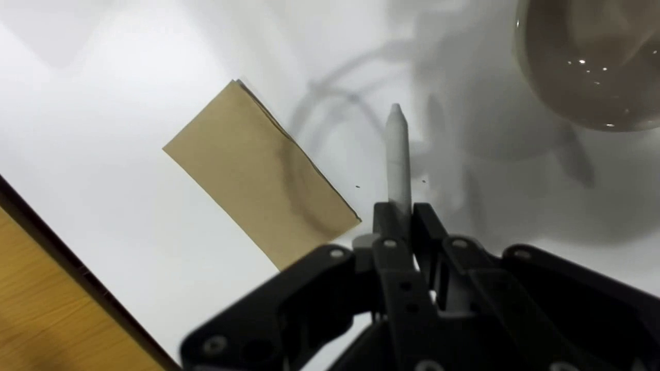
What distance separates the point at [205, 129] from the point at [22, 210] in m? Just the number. 0.252
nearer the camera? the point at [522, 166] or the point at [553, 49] point at [553, 49]
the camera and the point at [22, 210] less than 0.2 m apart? no
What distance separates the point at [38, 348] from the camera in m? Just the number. 0.499
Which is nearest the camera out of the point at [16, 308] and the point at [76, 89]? point at [76, 89]
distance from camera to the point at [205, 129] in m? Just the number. 0.334
